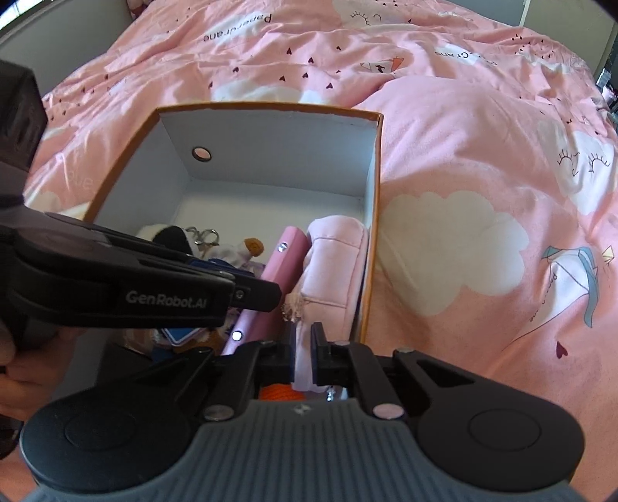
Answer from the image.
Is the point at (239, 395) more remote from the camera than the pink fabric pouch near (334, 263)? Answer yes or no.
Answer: No.
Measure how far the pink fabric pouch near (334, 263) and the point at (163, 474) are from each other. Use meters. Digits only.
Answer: 0.160
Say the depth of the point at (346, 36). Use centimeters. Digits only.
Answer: 46.6
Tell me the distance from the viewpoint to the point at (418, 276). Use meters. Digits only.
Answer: 0.219
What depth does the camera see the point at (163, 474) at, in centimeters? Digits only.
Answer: 3.3
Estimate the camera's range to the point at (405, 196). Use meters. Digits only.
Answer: 0.250
